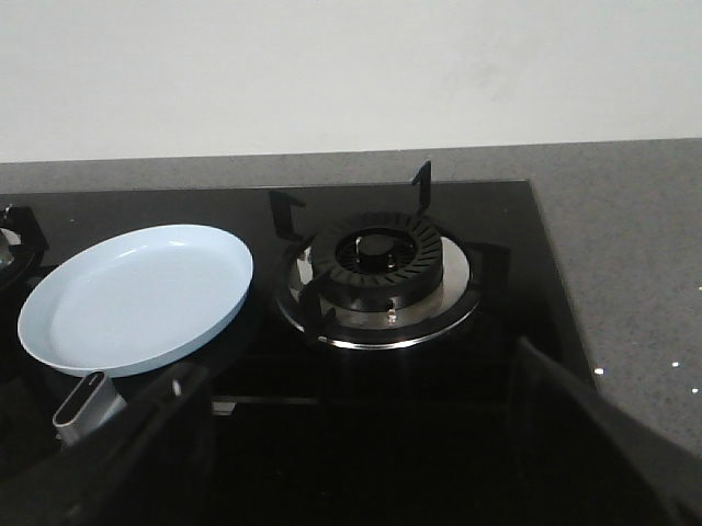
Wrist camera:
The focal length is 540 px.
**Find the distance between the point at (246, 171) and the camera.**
65.9 cm

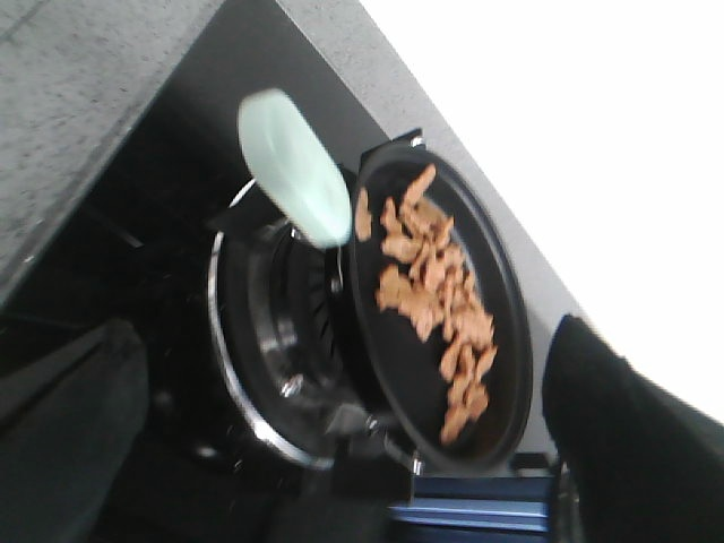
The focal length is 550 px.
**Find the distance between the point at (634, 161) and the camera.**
53.3 cm

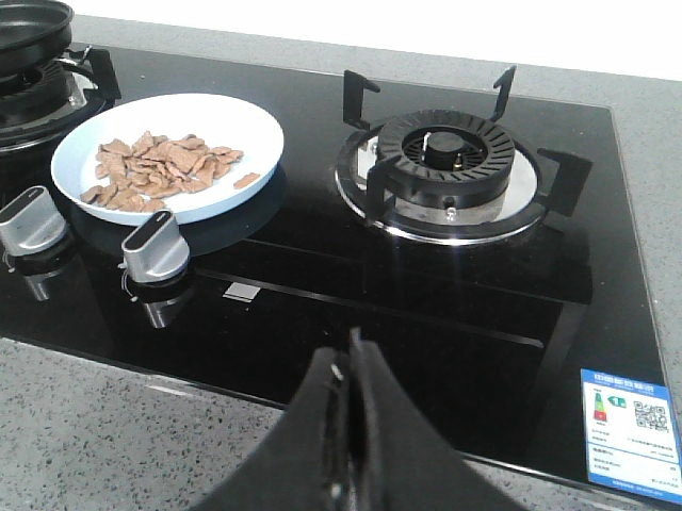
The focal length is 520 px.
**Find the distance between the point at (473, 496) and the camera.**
6.2 cm

